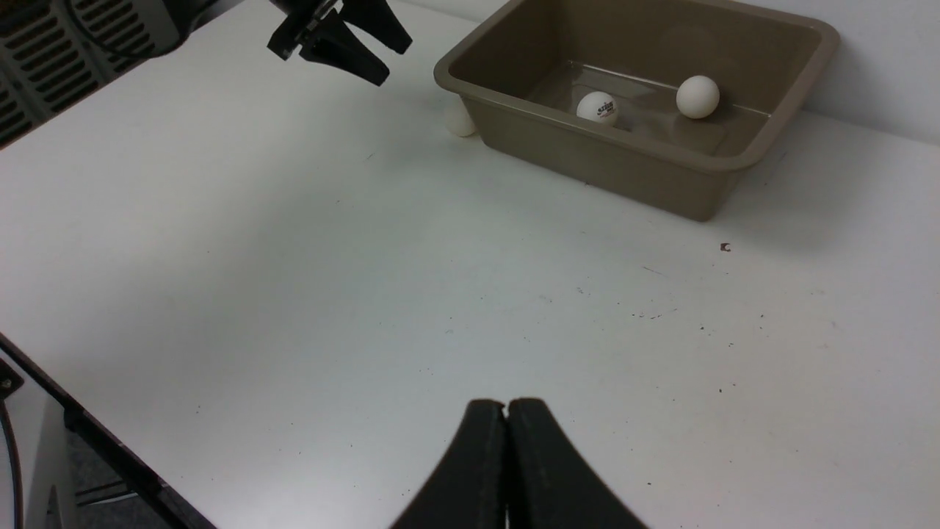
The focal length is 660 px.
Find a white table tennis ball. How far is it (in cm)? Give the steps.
Location: (696, 96)
Edges: (698, 76), (698, 118)
Apparent size = 118 − 76 = 42 px
Physical size ≈ 4.0 cm
Depth = focal length × physical size ÷ apparent size = 660 × 4.0 ÷ 42 = 62.9 cm
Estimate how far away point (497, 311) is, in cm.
54.2
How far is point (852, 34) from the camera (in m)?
0.59
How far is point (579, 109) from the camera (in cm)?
66.0
